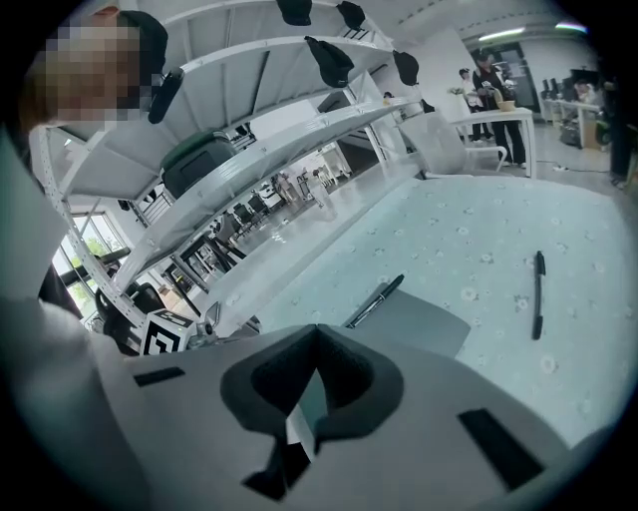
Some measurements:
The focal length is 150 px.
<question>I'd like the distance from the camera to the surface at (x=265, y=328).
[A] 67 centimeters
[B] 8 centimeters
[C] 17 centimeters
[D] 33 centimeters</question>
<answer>[D]</answer>
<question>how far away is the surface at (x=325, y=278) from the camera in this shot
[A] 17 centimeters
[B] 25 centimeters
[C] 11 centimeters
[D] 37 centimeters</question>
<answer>[D]</answer>
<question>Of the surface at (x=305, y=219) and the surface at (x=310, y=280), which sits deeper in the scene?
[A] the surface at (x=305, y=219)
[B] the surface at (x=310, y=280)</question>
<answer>[A]</answer>
